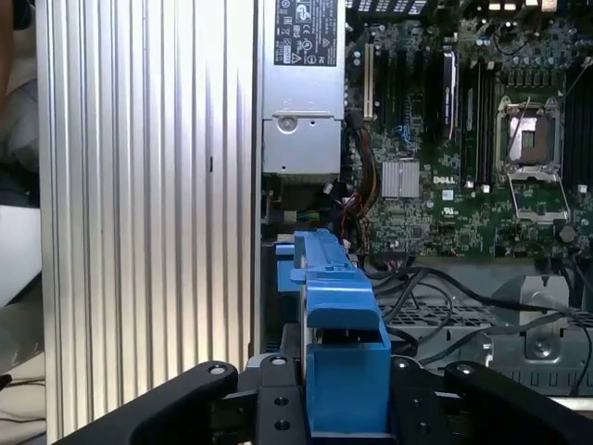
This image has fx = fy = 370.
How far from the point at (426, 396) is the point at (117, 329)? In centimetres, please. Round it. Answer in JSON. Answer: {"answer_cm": 46}
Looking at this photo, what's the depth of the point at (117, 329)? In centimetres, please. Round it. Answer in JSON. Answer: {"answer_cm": 46}
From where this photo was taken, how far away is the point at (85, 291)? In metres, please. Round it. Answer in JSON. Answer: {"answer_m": 0.46}
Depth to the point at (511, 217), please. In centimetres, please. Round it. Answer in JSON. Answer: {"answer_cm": 45}
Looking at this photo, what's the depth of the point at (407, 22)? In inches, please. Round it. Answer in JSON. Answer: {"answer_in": 17}
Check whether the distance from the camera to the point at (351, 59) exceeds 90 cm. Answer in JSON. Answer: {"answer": false}
